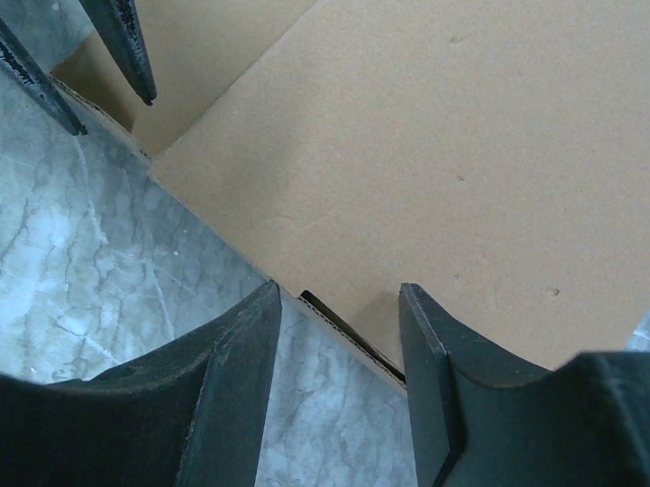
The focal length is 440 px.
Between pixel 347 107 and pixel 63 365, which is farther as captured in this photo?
pixel 63 365

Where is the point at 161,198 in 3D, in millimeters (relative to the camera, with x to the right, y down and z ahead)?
(-69, -19, 194)

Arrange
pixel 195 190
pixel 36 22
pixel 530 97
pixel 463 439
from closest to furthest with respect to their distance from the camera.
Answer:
pixel 463 439
pixel 195 190
pixel 530 97
pixel 36 22

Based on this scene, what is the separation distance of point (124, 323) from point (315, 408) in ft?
0.307

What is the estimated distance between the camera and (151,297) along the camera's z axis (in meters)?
0.194

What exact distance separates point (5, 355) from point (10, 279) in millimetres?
30

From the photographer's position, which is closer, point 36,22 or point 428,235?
point 428,235

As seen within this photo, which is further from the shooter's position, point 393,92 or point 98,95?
point 98,95

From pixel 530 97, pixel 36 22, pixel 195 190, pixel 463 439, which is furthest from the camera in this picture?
pixel 36 22

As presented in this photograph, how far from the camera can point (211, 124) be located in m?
0.137

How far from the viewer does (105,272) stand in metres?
0.190

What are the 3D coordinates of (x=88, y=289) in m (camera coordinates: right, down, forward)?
(-0.097, 0.019, 0.189)

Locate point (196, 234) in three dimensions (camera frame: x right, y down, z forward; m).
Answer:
(-0.056, -0.004, 0.197)

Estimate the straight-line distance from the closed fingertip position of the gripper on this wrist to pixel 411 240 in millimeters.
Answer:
31

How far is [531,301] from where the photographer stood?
0.520ft

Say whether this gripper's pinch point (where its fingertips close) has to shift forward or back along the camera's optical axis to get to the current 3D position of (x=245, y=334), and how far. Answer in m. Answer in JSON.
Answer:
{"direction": "back", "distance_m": 0.043}

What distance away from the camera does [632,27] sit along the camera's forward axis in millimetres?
166

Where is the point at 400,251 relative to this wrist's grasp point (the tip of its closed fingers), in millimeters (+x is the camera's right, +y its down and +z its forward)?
(21, -15, 0)

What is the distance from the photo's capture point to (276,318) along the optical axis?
0.149 m

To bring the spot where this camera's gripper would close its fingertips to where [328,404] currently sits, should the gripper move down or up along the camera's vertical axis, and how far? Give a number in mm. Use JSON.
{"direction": "down", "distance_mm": 59}

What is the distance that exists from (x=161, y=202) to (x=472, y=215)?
129 mm

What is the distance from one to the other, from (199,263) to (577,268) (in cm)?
15.6

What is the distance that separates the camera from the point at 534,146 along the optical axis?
0.159 meters

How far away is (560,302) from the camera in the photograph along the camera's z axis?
0.161 m

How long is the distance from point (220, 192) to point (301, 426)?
0.126 metres

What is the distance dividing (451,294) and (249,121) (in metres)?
0.089

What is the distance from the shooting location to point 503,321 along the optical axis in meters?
0.156
